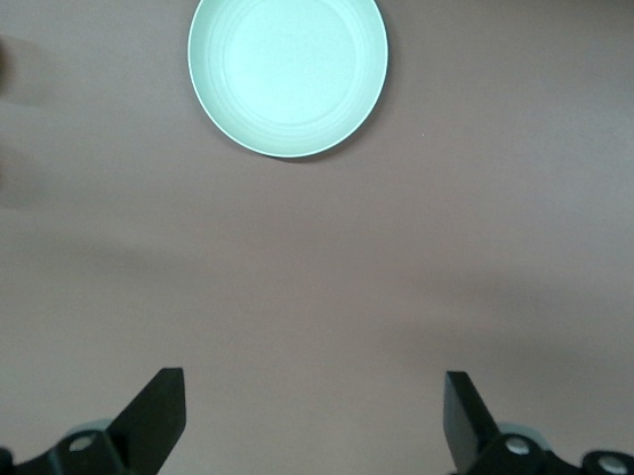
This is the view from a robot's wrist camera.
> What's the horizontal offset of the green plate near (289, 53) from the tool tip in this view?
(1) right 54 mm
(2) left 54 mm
(2) left 54 mm
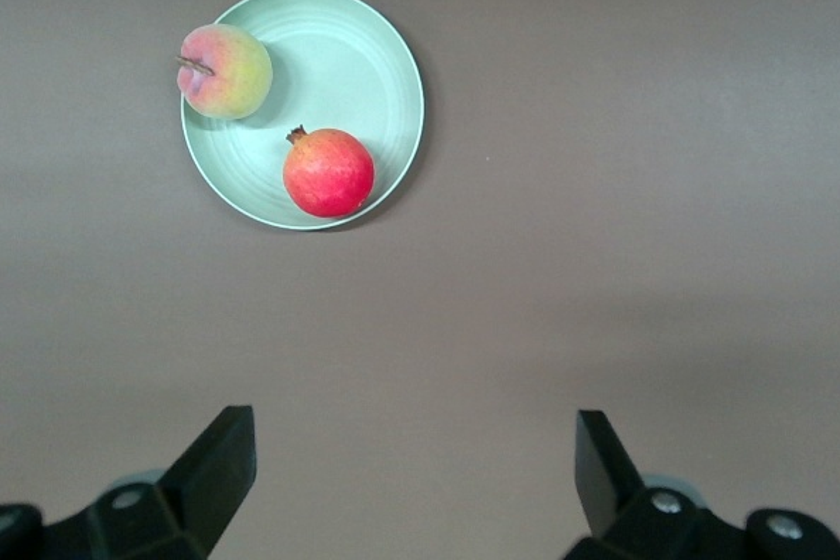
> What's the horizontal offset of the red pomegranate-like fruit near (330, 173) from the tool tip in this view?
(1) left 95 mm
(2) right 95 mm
(1) left 95 mm
